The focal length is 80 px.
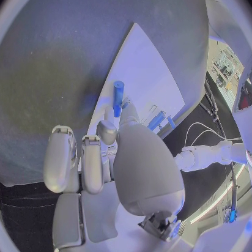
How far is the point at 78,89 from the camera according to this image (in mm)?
93

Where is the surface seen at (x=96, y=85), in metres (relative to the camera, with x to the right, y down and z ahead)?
(-0.040, -0.044, 0.104)

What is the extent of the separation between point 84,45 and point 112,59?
0.118 ft

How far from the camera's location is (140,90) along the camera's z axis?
146 mm

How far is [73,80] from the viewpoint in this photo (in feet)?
0.267

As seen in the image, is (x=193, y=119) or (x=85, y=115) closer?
(x=85, y=115)

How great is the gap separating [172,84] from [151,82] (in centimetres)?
7.8

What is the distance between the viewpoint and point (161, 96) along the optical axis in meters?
0.192

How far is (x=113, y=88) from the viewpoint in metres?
0.116

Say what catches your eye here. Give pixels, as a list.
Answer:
- small blue peg (118, 98)

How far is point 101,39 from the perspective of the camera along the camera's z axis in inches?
2.61

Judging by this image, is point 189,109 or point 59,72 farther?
point 189,109

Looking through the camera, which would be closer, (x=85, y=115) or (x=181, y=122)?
(x=85, y=115)

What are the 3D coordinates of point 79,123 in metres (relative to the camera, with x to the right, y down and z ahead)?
(-0.081, -0.004, 0.134)

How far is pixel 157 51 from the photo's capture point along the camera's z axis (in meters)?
0.103

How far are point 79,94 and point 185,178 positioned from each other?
1180mm

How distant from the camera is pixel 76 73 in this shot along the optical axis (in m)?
0.078

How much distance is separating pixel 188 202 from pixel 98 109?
130.6 cm
